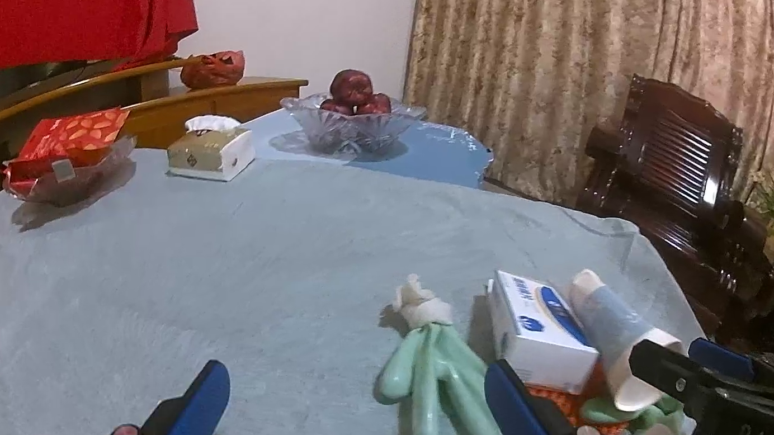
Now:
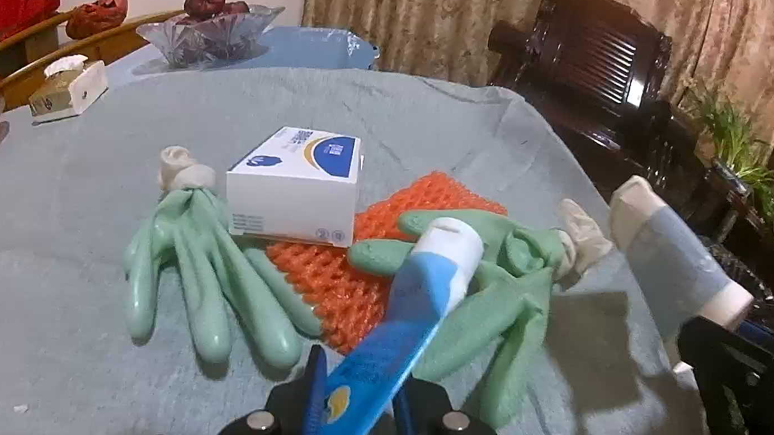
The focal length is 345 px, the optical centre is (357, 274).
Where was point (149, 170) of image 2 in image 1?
[354, 279]
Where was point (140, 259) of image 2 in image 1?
[430, 392]
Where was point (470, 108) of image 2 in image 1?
[600, 240]
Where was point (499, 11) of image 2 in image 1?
[587, 108]
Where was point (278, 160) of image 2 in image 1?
[541, 325]
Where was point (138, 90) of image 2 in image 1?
[296, 172]
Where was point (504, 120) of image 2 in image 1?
[630, 256]
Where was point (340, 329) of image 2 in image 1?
out of view
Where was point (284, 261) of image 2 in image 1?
hidden
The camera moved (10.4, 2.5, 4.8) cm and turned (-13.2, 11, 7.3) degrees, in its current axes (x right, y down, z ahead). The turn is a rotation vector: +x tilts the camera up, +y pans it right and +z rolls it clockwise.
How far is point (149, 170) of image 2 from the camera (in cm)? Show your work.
Match in image 1: (354, 279)
Lens distortion: too large to triangulate
Depth: about 22.6 cm
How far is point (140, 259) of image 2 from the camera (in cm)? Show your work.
Match in image 1: (430, 392)
Lens distortion: too large to triangulate
Depth: about 13.4 cm
